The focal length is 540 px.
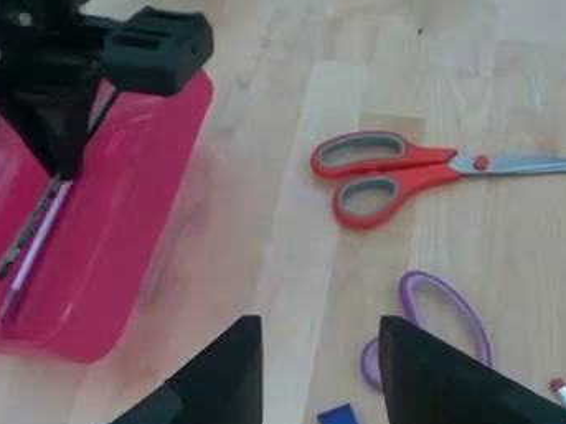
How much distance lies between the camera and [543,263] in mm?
336

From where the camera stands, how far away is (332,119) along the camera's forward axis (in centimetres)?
41.2

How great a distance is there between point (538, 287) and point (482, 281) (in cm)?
3.3

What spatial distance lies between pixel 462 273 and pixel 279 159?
15.2cm

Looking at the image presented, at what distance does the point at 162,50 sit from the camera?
22.2 centimetres

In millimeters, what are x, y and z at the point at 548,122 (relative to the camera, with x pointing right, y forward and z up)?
(191, 392, 64)

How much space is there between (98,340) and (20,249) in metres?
0.132

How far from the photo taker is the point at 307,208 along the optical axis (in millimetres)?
373

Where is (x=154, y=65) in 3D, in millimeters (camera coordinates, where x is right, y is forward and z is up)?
(-52, 220, 59)

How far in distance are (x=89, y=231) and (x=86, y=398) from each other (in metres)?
0.116

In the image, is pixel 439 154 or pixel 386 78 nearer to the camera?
pixel 439 154

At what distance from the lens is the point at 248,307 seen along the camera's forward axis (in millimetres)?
339

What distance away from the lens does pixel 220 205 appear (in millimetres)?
381

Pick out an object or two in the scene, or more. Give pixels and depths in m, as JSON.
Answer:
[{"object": "pink case", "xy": [25, 244], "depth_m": 0.368}]

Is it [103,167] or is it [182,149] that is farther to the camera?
[103,167]

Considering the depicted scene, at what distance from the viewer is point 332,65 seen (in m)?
0.441

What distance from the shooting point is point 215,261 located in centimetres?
35.9

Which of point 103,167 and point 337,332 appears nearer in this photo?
point 337,332
